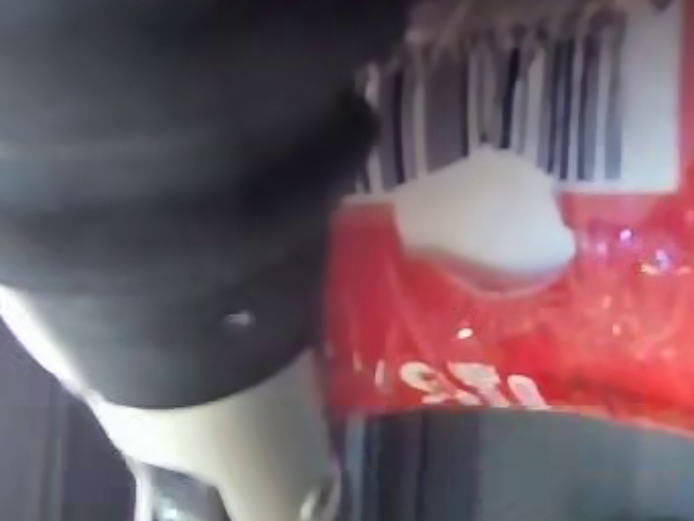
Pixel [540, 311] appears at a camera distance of 8.0 cm.
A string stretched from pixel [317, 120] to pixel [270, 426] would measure 4.8 cm.
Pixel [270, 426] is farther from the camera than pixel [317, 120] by 2.5 cm.
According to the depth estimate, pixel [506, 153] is 8.0 cm from the camera.
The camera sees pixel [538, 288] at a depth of 8.0 cm.
